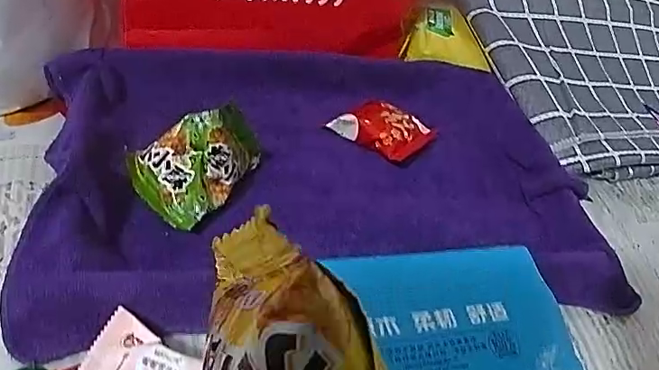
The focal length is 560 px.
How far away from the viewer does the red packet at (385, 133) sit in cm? 38.2 centimetres
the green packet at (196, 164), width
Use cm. 7.5 centimetres
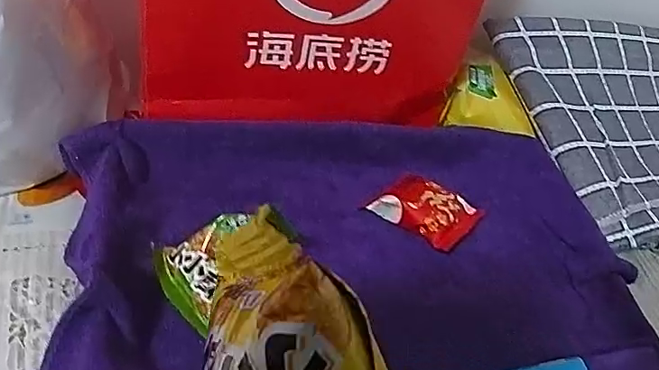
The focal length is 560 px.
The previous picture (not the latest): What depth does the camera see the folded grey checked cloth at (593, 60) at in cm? 50.1 centimetres
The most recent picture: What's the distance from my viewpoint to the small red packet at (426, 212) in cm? 36.1 centimetres
